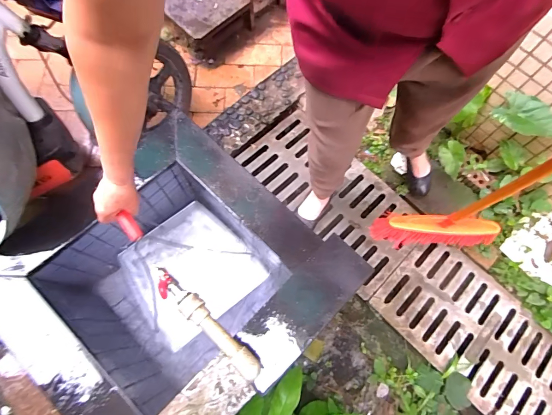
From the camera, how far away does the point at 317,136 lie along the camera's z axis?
2.208 feet

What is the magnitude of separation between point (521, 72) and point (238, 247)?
99.0cm

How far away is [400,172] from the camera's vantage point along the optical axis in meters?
1.228

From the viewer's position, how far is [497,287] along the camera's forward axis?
1088 millimetres

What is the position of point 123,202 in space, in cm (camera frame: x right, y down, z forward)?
(-23.9, -0.7, 52.5)

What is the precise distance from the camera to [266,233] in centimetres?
78.4

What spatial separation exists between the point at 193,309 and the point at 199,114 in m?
0.926

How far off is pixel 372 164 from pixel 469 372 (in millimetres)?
757

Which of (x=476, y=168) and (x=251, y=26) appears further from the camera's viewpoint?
(x=251, y=26)

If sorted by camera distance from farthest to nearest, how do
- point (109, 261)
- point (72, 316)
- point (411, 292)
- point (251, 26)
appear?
point (251, 26) > point (411, 292) > point (109, 261) > point (72, 316)

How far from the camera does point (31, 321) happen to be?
2.277ft

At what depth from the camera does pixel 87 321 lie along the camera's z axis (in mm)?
790

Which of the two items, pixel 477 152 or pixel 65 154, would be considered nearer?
pixel 65 154

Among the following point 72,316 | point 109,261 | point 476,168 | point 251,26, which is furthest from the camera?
point 251,26

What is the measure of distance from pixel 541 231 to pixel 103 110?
4.577ft

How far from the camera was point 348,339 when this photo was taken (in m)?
0.986

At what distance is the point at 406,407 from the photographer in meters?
0.899

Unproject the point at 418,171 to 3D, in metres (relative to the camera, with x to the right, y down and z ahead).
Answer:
(0.496, -0.126, 1.134)

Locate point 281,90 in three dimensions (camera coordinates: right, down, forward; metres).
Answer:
(0.024, -0.464, 1.324)

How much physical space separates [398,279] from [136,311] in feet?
2.767

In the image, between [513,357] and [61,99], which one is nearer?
[513,357]

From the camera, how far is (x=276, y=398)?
2.124 ft

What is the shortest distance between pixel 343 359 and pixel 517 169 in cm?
84.1
